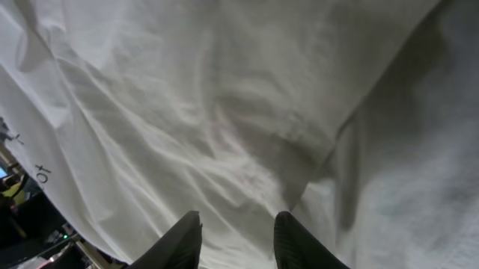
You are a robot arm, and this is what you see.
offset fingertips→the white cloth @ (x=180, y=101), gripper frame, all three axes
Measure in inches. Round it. left by 1 in, up by 1 in and forward by 2 in
